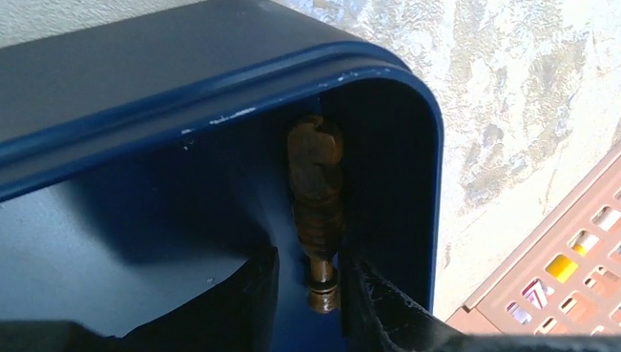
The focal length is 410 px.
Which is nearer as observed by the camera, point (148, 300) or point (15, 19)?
point (15, 19)

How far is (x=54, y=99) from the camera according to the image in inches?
2.40

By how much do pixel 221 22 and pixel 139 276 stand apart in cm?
8.5

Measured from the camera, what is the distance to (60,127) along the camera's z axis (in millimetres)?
54

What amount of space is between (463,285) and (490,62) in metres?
0.14

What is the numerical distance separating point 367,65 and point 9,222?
0.10 meters

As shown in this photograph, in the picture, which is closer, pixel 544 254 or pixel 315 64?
pixel 315 64

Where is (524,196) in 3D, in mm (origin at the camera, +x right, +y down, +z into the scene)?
(121, 12, 225)

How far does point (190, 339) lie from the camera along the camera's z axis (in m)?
0.07

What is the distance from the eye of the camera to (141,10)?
0.323ft

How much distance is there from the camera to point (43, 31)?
0.09 m

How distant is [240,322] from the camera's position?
0.08m

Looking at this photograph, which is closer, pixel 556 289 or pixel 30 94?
pixel 30 94

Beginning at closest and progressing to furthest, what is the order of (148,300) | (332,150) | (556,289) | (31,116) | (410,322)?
(31,116) → (410,322) → (332,150) → (148,300) → (556,289)

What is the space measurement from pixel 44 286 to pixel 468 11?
0.526 ft

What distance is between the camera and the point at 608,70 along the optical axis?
205 millimetres

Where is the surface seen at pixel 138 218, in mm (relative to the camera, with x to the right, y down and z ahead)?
(-49, 12, 121)

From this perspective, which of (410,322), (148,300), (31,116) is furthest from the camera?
(148,300)

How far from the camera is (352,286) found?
4.14 inches

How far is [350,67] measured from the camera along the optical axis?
63 mm

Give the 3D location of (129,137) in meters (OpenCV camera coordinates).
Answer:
(-0.023, -0.005, 0.053)

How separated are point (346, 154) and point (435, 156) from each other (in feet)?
0.13

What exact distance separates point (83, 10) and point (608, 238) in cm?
27.2
